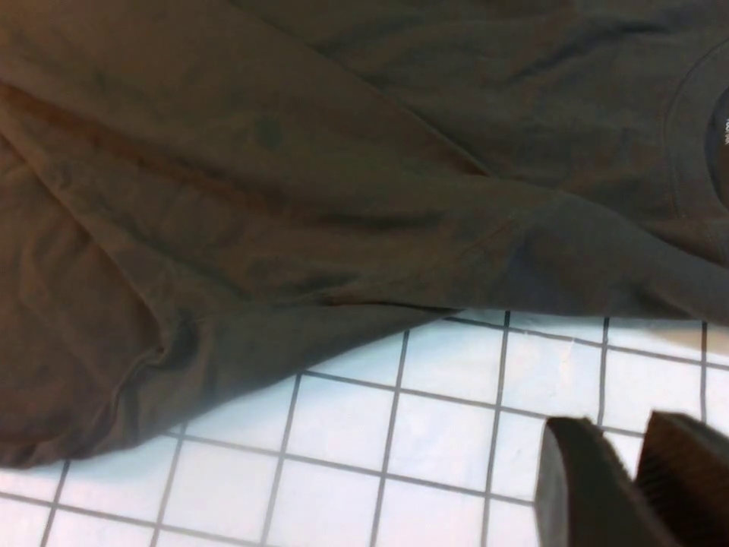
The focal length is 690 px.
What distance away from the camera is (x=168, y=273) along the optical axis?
33.8cm

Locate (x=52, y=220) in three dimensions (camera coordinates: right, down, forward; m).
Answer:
(-0.159, -0.027, 0.353)

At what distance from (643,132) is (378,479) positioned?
0.742 ft

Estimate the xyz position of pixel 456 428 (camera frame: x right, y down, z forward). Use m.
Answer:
(0.043, 0.072, 0.319)

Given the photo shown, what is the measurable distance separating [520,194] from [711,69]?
130 mm

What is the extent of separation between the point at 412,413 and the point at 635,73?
222 millimetres

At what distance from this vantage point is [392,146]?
36.6cm

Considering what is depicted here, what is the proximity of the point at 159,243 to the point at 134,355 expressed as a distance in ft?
0.19

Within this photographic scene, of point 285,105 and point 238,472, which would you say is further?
point 285,105

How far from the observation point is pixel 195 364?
0.32 meters

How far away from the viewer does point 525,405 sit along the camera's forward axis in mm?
323

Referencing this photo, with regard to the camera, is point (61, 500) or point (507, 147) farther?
point (507, 147)

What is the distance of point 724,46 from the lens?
1.256 feet

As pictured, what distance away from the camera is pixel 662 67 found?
379 mm

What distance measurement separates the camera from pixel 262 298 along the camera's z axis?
0.34 m

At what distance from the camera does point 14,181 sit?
0.36 meters

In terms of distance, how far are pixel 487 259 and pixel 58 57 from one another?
26.0 centimetres

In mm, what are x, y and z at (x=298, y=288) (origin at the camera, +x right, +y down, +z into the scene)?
(-32, 7, 340)

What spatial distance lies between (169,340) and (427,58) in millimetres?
206

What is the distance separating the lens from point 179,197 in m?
0.36
